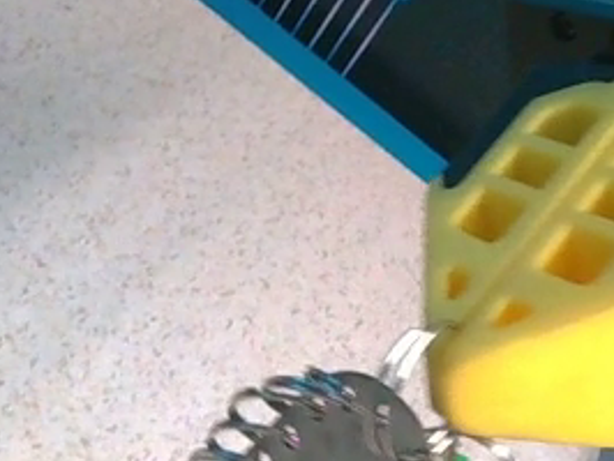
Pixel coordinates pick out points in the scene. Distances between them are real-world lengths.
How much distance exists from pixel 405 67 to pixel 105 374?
1.273ft

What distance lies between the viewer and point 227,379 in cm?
49.8

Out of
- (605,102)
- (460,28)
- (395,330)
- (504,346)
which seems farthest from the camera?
(460,28)

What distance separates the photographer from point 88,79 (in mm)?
601

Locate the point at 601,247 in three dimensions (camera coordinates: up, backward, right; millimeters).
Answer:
(-3, -136, 46)

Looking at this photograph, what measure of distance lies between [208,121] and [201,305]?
0.160 meters

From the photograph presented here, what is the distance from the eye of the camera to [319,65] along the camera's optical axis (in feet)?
2.515

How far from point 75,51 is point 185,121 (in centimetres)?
8.2

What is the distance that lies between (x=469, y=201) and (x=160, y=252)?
399mm

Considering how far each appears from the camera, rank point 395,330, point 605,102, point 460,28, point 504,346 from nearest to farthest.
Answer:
1. point 504,346
2. point 605,102
3. point 395,330
4. point 460,28

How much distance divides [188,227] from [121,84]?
0.393 feet

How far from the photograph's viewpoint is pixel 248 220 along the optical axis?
1.924ft

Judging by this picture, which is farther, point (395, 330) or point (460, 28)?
point (460, 28)

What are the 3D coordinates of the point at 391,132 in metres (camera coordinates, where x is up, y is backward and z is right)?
(0.082, -0.751, 0.071)

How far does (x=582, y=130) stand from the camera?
157 millimetres

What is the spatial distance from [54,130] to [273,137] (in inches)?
6.14

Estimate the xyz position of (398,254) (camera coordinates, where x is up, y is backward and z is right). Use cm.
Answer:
(-1.7, -63.4, 6.5)

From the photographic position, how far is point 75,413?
1.463 ft

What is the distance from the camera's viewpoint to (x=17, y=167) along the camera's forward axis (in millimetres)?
527

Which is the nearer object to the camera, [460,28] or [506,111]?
[506,111]

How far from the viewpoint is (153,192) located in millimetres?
564

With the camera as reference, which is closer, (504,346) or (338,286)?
(504,346)

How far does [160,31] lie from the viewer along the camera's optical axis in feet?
2.201
